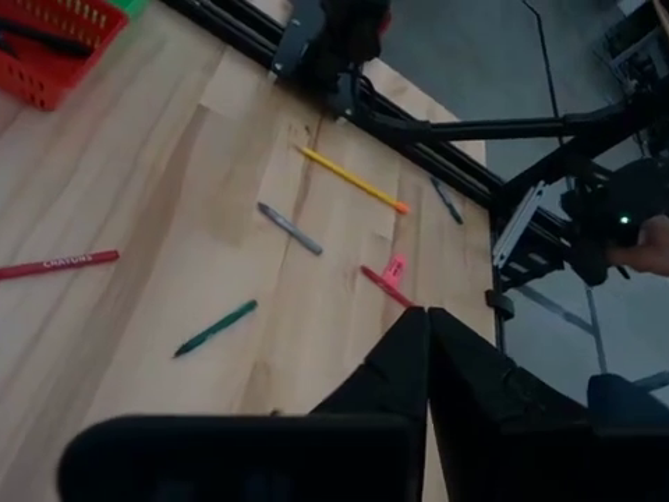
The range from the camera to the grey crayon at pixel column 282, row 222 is 50 cm.
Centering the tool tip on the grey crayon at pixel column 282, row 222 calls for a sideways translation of 13 cm left.
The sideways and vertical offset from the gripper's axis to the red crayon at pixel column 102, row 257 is 25 cm left and 7 cm down.
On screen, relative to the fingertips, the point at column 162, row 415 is lower.
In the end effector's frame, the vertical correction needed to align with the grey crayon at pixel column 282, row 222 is 8 cm down.
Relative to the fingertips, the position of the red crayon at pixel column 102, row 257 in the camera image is higher.
